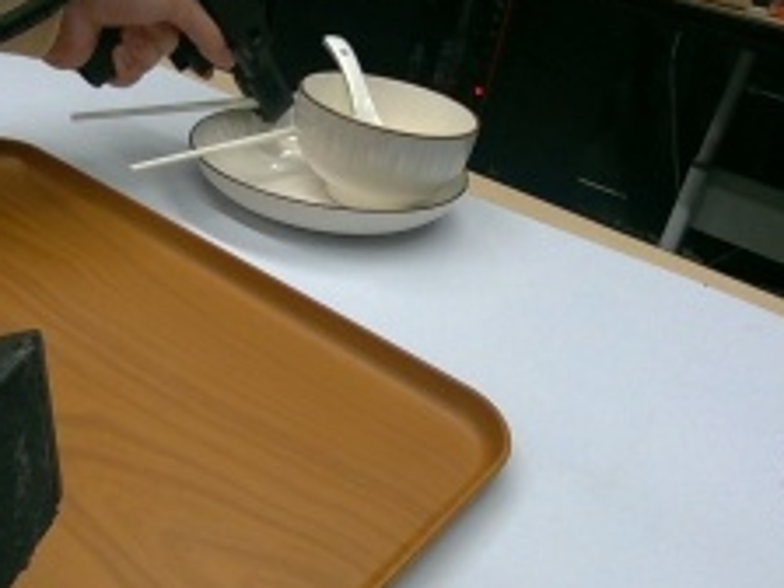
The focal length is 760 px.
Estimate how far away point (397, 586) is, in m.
0.246
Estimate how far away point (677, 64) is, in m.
2.061
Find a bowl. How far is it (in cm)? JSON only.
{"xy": [390, 162], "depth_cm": 43.5}
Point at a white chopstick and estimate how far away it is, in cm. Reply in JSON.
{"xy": [141, 162], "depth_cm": 51.2}
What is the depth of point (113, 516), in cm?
24.7
